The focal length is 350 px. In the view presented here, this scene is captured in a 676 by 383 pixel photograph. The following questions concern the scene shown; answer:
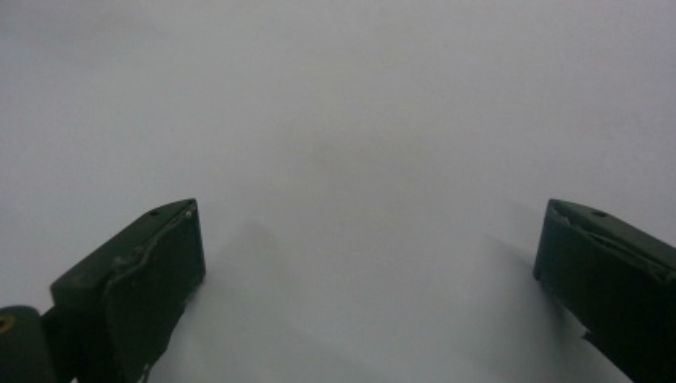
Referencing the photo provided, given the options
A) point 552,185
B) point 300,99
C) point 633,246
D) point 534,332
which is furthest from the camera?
point 300,99

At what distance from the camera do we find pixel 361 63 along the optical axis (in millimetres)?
157

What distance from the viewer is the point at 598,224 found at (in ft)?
0.23

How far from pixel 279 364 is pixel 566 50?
0.18 meters

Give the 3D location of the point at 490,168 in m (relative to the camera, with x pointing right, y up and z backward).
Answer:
(0.053, 0.008, -0.121)

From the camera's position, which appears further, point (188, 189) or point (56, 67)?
point (56, 67)

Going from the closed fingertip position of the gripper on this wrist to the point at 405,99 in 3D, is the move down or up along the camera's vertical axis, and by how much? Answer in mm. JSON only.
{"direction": "up", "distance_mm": 44}

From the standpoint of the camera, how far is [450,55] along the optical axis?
0.527 ft

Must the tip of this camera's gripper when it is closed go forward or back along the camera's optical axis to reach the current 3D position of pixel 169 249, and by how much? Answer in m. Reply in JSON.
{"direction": "back", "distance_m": 0.041}

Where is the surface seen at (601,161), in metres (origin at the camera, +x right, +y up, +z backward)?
(0.094, 0.010, -0.122)

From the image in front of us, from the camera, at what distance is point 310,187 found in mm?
118

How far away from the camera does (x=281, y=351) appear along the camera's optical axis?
0.09 meters

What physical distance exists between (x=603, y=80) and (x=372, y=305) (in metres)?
0.14

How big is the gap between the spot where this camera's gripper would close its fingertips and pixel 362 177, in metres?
0.01

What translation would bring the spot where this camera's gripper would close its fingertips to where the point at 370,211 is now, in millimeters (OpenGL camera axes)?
(2, 0, -1)

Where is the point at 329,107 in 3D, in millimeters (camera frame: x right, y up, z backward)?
(-3, 34, -140)

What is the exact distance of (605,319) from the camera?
68 millimetres

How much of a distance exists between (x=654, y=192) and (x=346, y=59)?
0.12m

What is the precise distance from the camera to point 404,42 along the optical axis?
167 millimetres

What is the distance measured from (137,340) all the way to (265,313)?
39 mm

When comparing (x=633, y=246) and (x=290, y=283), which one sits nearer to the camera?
(x=633, y=246)

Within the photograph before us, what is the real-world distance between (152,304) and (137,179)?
7.0cm

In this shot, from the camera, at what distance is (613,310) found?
66 millimetres

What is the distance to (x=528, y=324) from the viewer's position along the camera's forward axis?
94 millimetres

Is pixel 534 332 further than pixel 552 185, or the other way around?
pixel 552 185

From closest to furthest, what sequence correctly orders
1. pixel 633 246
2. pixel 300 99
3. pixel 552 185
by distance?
1. pixel 633 246
2. pixel 552 185
3. pixel 300 99
